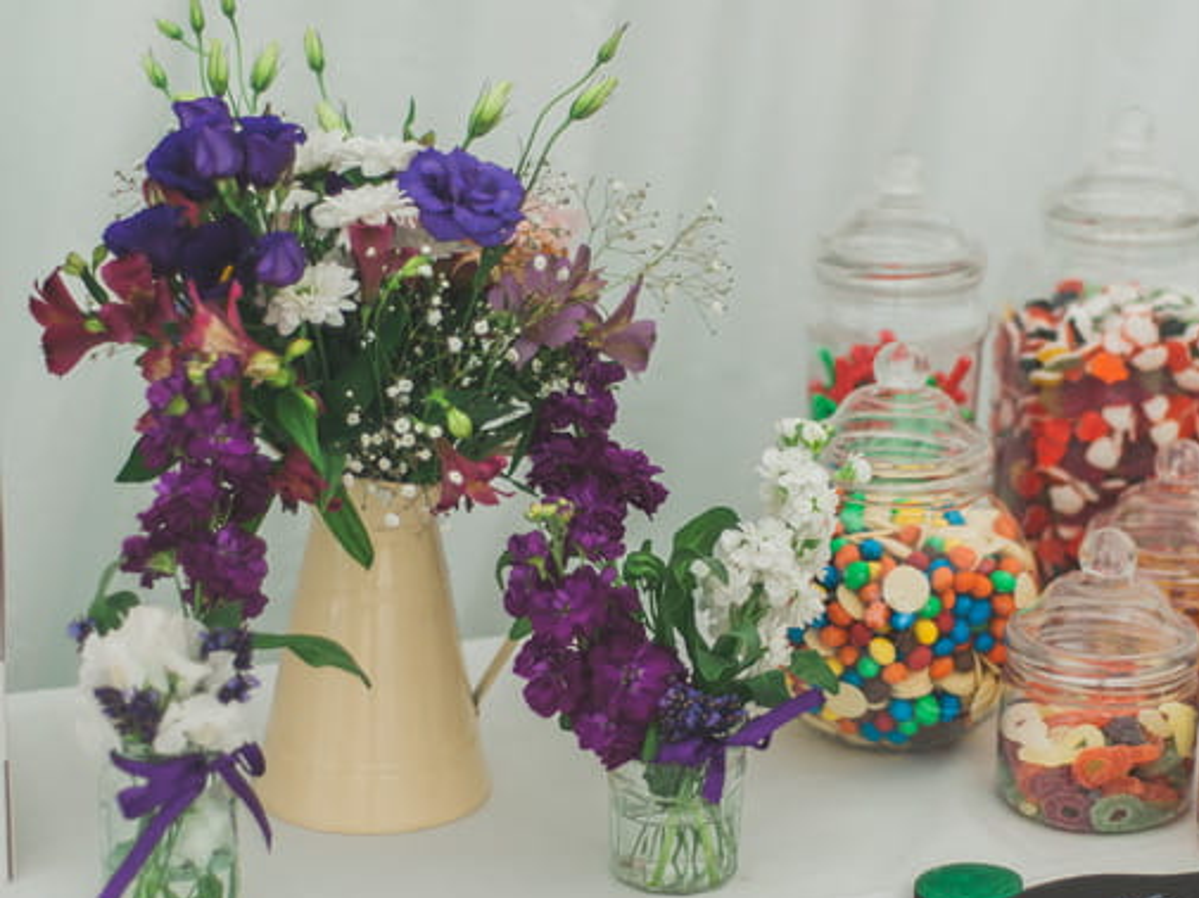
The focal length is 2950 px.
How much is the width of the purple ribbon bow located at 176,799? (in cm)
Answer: About 7.9 cm
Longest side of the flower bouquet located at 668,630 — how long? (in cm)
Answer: About 25.4 cm
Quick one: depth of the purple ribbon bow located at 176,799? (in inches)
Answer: About 51.6 in
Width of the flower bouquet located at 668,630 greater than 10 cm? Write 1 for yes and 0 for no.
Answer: 1
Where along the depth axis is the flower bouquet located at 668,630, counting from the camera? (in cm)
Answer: About 145.6 cm
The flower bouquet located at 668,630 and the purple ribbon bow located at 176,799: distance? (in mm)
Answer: About 269 mm
